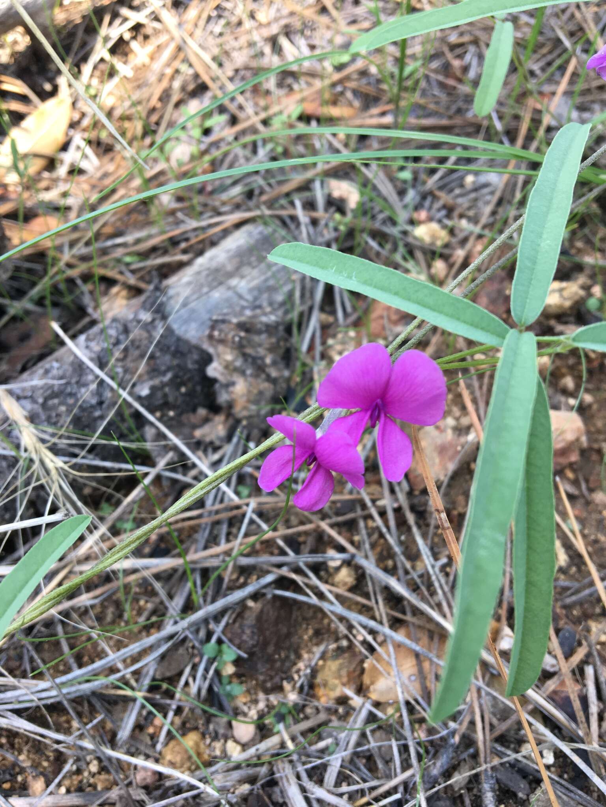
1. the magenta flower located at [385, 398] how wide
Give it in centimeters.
1.8 cm
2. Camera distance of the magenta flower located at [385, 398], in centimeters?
12.7 cm
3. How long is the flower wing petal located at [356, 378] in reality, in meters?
0.013 m
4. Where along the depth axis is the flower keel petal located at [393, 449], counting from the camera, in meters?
0.124 m
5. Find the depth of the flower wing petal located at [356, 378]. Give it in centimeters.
12.1 cm
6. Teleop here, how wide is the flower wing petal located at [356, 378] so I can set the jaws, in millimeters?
9 mm
